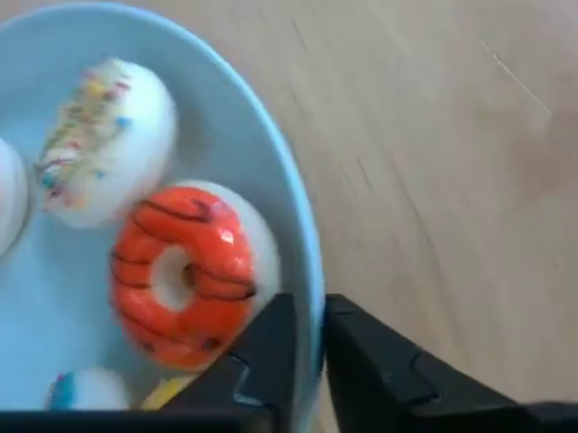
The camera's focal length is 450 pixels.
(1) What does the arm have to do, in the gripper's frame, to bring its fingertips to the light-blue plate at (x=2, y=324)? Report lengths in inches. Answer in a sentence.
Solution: Relative to the jaws and in their own frame, the light-blue plate at (x=2, y=324) is 4.3 inches left, 1.1 inches down and 1.8 inches forward.
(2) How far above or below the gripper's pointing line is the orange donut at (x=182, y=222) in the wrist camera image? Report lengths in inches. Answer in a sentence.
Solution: Measured in the wrist cam image, the orange donut at (x=182, y=222)'s vertical distance from the end effector's aim line is 0.9 inches up.
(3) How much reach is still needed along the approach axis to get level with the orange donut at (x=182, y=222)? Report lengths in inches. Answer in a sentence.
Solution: Ignoring sideways offset, the orange donut at (x=182, y=222) is ahead of the fingertips along the tool axis by 0.4 inches.
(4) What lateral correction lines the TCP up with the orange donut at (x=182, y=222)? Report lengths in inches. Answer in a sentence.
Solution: Measured left/right from the fingertips, the orange donut at (x=182, y=222) sits 1.3 inches left.
